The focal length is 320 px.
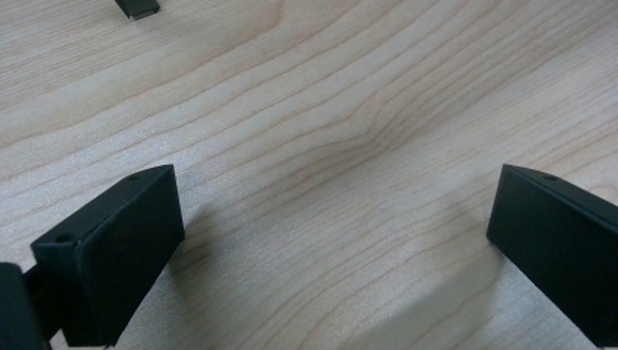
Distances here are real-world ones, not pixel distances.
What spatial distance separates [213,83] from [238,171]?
0.133 feet

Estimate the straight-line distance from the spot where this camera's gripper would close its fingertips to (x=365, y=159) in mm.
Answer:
16

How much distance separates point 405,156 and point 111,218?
9.2cm

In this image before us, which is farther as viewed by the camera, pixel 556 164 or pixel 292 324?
pixel 556 164

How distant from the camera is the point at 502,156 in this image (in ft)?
0.38

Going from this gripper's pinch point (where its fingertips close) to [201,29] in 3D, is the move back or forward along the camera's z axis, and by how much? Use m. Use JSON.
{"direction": "forward", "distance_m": 0.025}

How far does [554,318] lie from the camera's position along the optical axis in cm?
9.2

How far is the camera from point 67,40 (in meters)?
0.13

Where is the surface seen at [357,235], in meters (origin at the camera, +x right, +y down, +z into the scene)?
(0.016, 0.020, 0.102)

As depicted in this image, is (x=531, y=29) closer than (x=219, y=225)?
No

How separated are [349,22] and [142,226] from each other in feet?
0.40

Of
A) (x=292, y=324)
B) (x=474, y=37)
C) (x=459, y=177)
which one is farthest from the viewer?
(x=474, y=37)

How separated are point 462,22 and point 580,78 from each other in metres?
0.05

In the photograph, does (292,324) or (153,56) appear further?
(153,56)

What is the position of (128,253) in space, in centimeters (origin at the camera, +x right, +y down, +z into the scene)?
(-3.8, 1.7, 6.8)

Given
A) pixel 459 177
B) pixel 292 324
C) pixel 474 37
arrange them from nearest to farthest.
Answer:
pixel 292 324, pixel 459 177, pixel 474 37

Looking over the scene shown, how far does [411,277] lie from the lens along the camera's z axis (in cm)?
9.6

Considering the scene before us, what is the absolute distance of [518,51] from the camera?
0.14 metres

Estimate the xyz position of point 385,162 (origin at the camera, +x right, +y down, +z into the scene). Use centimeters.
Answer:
(2.8, -0.4, 11.3)

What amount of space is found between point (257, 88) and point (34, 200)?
0.09 meters

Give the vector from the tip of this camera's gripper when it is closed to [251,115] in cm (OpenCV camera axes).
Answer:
(-3.2, -2.9, 0.7)

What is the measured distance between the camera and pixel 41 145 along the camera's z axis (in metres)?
0.11

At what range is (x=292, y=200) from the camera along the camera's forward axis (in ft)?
0.35

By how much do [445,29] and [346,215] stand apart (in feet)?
0.33

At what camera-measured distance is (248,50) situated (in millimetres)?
133

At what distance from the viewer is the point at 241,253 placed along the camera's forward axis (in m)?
0.10

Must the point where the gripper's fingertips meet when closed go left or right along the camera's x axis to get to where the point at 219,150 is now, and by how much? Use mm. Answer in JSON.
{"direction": "left", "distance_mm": 42}
